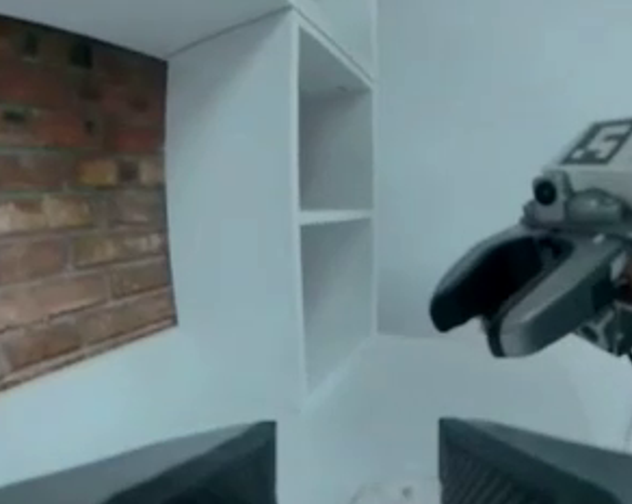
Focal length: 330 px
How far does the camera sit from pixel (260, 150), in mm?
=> 395 millimetres
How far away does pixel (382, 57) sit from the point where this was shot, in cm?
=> 89.5 centimetres
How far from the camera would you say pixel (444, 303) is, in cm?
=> 20.1 centimetres
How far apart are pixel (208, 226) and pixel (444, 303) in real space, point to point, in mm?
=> 348 millimetres
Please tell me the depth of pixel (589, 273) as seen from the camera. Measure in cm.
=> 12.9 centimetres
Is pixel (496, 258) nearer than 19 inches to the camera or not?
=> Yes
